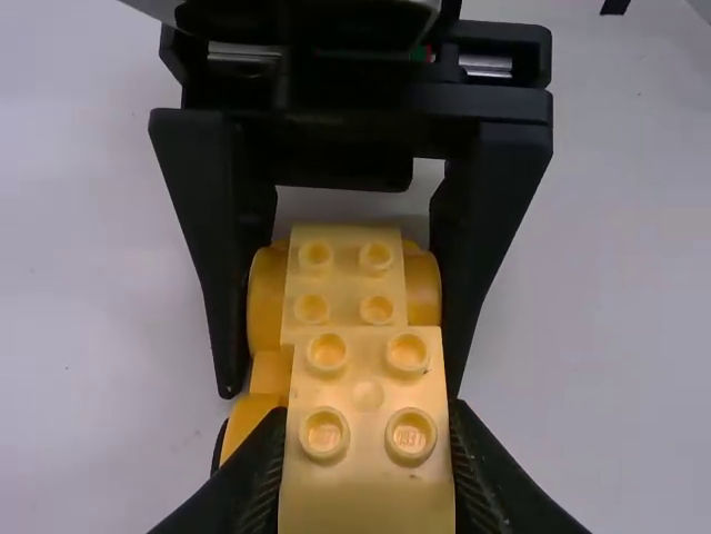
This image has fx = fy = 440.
[request] Order the surface at [263, 268] and the surface at [130, 50] by distance to the camera: which is closest?
[reply] the surface at [263, 268]
[request] Give the depth of the surface at [527, 216] relative to the camera. Don't use digits.
[reply] nineteen centimetres
[request] Quick one: the surface at [69, 444] nearer the lens than the surface at [106, 247]? Write 1 for yes and 0 for no.
[reply] 1
